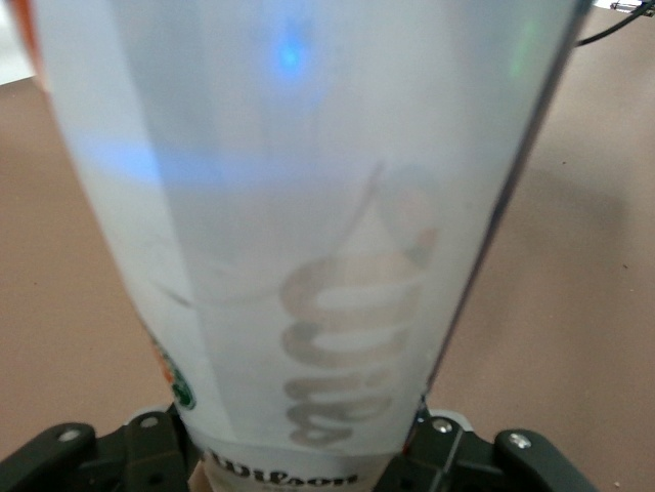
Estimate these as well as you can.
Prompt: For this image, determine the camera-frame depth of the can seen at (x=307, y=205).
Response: Roughly 6.5 centimetres

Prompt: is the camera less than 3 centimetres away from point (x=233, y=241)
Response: No

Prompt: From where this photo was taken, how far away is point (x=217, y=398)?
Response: Roughly 8.8 centimetres

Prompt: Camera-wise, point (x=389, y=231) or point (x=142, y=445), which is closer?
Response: Point (x=389, y=231)

